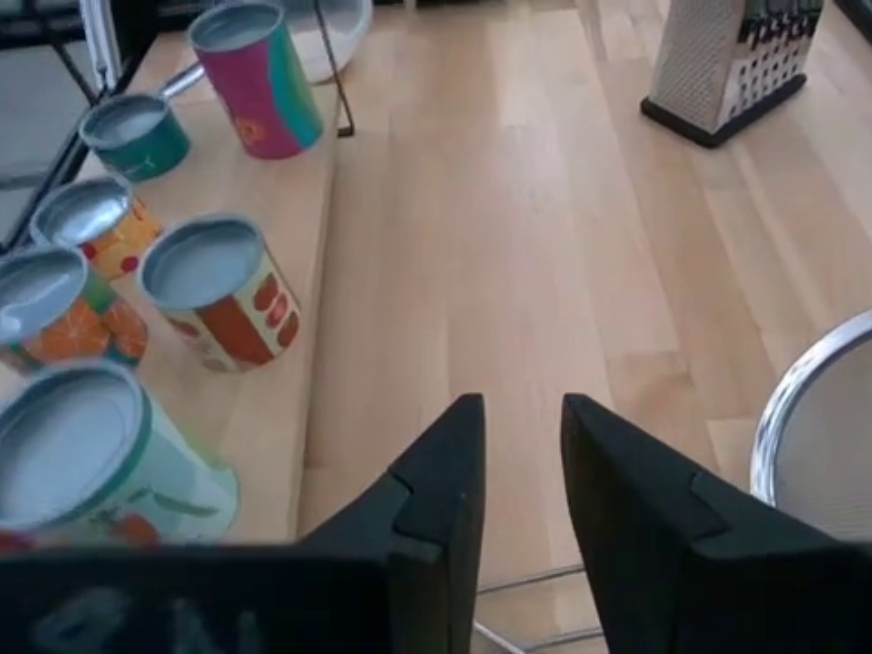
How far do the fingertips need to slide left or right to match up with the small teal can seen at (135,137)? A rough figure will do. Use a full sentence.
In the left-right direction, the small teal can seen at (135,137) is displaced from the claw by 10in left.
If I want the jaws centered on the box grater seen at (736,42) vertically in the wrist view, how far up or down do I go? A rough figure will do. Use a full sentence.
Relative to where the jaws point in the wrist view, the box grater seen at (736,42) is 4in up.
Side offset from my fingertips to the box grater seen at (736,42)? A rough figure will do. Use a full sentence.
The lateral move that lines the hand up with the box grater seen at (736,42) is 7in right.
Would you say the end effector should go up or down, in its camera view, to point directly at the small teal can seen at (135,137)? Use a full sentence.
To line up on the small teal can seen at (135,137), the camera view shows the gripper should go up.
